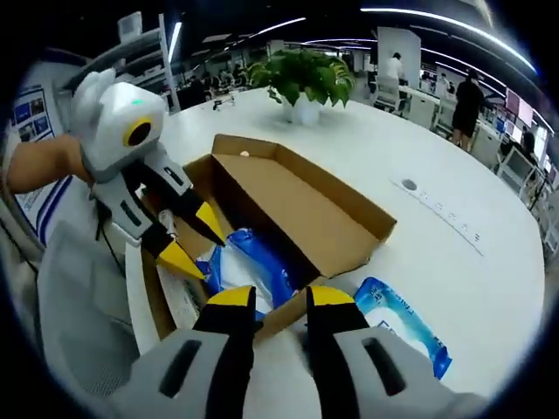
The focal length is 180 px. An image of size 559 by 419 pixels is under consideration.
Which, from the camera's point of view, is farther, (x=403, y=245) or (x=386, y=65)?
(x=386, y=65)

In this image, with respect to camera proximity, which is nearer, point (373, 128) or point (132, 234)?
point (132, 234)

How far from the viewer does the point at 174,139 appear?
703mm

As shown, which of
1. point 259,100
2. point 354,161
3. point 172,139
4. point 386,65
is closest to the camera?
point 354,161

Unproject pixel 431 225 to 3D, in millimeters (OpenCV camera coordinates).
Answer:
(286, 37, 258)

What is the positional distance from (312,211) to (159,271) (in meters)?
0.211

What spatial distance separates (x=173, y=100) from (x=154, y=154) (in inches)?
86.15

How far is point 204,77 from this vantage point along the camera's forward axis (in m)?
4.645

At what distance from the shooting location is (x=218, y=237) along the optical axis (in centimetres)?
18.2

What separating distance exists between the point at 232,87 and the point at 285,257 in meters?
6.119

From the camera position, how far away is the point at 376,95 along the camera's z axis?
247.9cm

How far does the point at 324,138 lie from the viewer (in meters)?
0.530

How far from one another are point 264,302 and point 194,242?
0.572 feet

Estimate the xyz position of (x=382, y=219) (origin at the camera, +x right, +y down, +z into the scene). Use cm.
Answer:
(14.9, 1.9, 23.9)

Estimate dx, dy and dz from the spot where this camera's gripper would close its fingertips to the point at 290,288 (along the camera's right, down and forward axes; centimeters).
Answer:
(-0.1, 2.8, 4.6)

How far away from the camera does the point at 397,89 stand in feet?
6.774

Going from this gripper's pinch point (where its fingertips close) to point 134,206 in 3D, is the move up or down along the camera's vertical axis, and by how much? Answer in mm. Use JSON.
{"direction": "up", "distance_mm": 55}

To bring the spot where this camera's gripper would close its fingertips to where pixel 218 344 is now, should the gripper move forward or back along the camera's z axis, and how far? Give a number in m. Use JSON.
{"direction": "back", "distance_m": 0.078}

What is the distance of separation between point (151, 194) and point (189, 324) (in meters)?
0.249

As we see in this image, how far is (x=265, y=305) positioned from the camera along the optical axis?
16.3cm

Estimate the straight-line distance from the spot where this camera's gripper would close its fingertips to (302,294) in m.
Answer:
0.017

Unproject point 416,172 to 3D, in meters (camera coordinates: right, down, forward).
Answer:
(0.354, -0.088, 0.377)

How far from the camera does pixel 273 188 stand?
10.63 inches

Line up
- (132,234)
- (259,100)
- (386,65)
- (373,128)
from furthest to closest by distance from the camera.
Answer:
(386,65) → (259,100) → (373,128) → (132,234)

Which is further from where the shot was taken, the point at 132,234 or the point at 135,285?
the point at 135,285

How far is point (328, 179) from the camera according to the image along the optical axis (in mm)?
309

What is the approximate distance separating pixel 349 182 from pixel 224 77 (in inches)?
255.86
